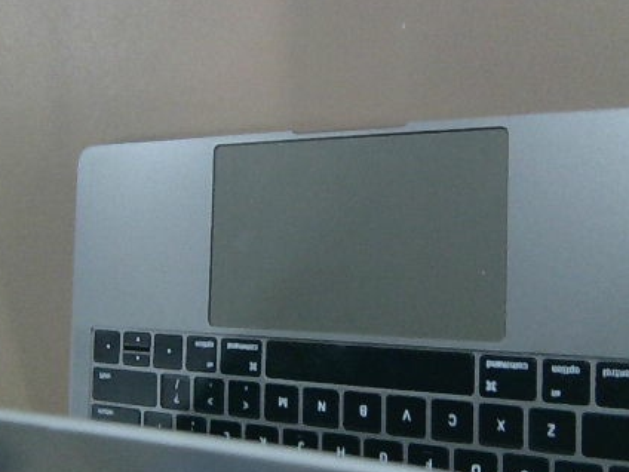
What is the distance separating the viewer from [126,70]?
0.362m

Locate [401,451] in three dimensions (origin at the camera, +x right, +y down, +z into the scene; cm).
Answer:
(3.5, 8.8, 27.7)

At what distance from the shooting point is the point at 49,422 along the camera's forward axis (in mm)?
138

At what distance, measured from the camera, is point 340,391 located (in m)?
0.292

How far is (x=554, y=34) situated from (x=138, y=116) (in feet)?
0.672

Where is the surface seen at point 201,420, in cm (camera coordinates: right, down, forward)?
(-5.3, 8.6, 31.9)

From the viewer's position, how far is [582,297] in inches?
10.01

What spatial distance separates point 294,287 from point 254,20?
0.130 m

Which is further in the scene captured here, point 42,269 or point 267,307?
point 42,269

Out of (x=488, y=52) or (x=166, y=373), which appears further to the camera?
(x=166, y=373)

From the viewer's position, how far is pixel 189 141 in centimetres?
33.4

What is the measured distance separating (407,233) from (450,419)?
77 mm

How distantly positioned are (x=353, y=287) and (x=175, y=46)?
0.513 ft

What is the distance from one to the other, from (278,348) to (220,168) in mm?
89

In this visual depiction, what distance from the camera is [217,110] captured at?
13.27 inches

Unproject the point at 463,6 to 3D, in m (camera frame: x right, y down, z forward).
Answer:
(0.063, -0.096, 0.288)

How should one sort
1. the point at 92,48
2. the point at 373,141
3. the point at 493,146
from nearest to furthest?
the point at 493,146 → the point at 373,141 → the point at 92,48

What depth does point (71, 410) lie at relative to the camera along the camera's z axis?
13.92 inches

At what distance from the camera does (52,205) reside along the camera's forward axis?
378mm

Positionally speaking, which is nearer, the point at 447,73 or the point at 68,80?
the point at 447,73

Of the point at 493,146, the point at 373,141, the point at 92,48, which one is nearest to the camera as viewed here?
the point at 493,146

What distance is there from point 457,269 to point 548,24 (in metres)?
0.104

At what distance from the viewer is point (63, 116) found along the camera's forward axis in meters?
0.379
